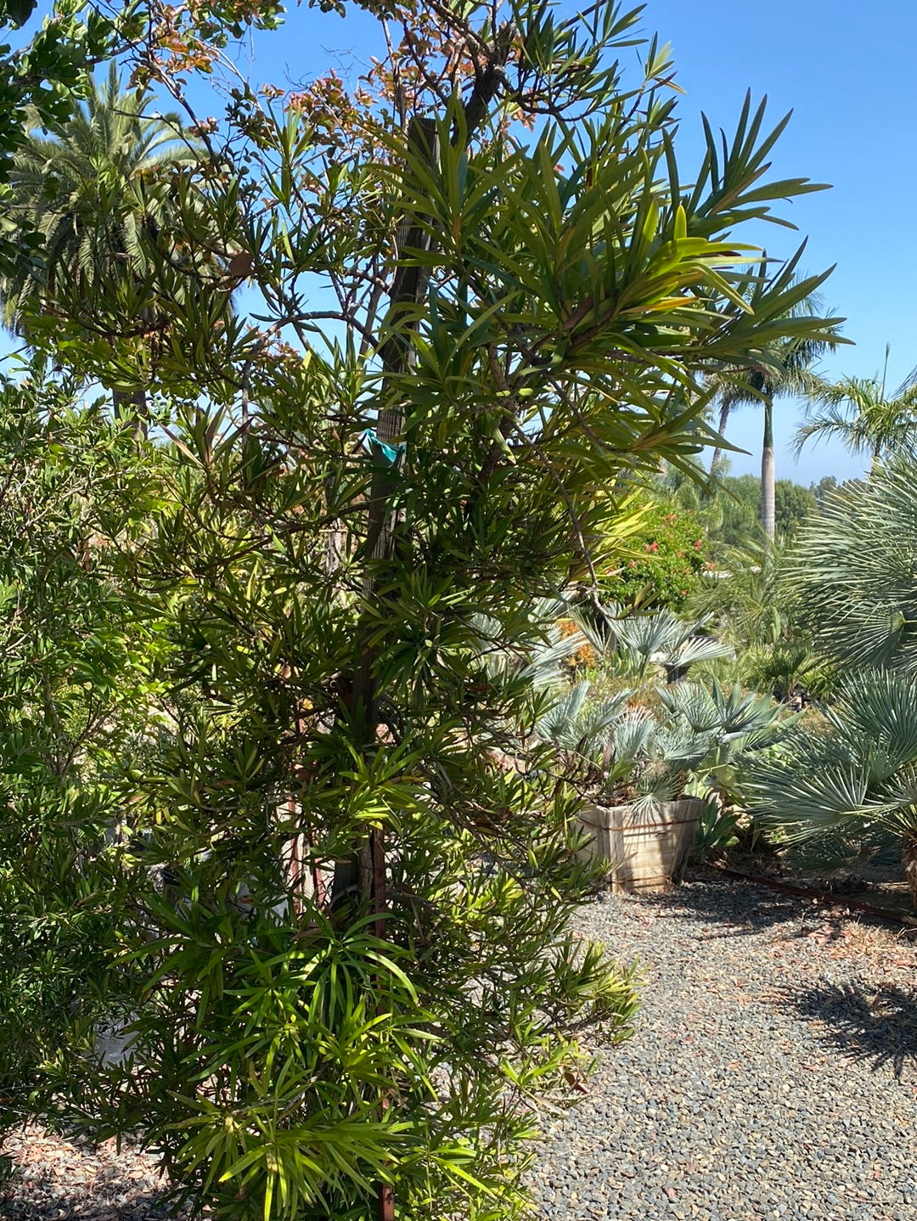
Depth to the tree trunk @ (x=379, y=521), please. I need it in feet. Around 12.9 ft
